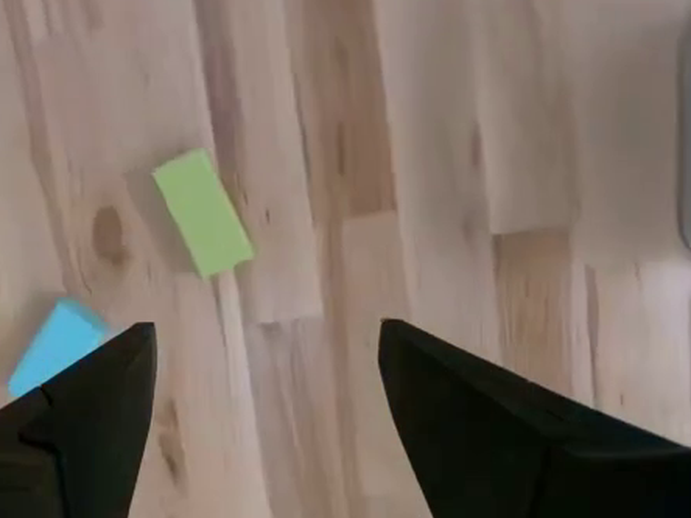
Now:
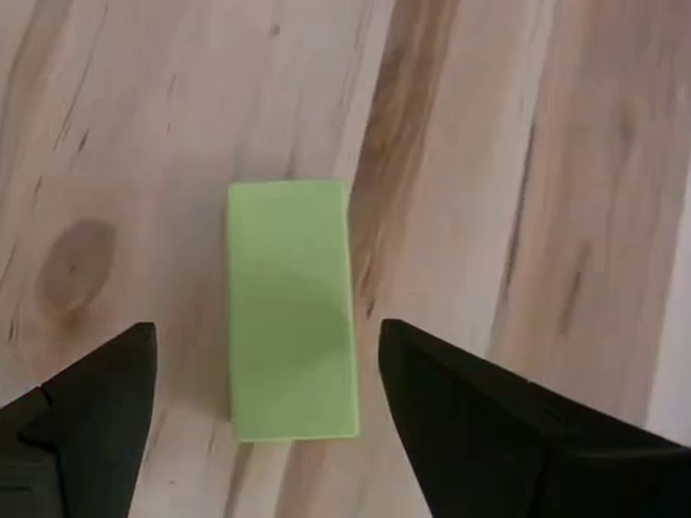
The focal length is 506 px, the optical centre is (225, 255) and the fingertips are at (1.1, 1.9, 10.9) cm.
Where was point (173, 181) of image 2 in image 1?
[128, 169]
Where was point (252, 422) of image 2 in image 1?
[204, 266]
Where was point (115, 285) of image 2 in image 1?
[127, 237]
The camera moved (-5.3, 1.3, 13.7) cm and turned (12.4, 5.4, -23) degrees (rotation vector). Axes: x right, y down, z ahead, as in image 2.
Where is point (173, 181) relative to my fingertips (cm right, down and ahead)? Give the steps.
In image 1: (128, 169)
Lens distortion: small
With the camera's turn undone = (128, 169) rotated by (-12.4, -5.4, 23) degrees = (101, 235)
Disparity in x = 101 - 173 = -72 px
Pixels from centre = 101 - 225 = -124 px
Depth = (focal length · move right - pixels from centre · move ahead) / disparity = (506 · (-5.3) - (-124) · 13.7) / (-72) = (-2681.8 - (-1698.8)) / (-72) = -983 / (-72) = 13.7 cm
Right of the camera = (x - centre x) · depth / focal length = (173 - 225) · 13.7 / 506 = -1.4 cm
Down from the camera = (y - centre y) · depth / focal length = (181 - 255) · 13.7 / 506 = -2.0 cm
Offset = (right, down, depth) - fingertips = (-1.4, -2.0, 13.7) - (1.1, 1.9, 10.9) = (-2.5, -3.9, 2.8) cm
Between the fingers? no
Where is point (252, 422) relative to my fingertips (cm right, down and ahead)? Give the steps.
In image 1: (204, 266)
Lens distortion: small
With the camera's turn undone = (204, 266) rotated by (-12.4, -5.4, 23) degrees = (131, 356)
Disparity in x = 131 - 252 = -121 px
Pixels from centre = 131 - 225 = -94 px
Depth = (focal length · move right - pixels from centre · move ahead) / disparity = (506 · (-5.3) - (-94) · 13.7) / (-121) = (-2681.8 - (-1287.8)) / (-121) = -1394 / (-121) = 11.5 cm
Right of the camera = (x - centre x) · depth / focal length = (252 - 225) · 11.5 / 506 = 0.6 cm
Down from the camera = (y - centre y) · depth / focal length = (422 - 255) · 11.5 / 506 = 3.8 cm
Offset = (right, down, depth) - fingertips = (0.6, 3.8, 11.5) - (1.1, 1.9, 10.9) = (-0.5, 1.9, 0.6) cm
Between the fingers? no
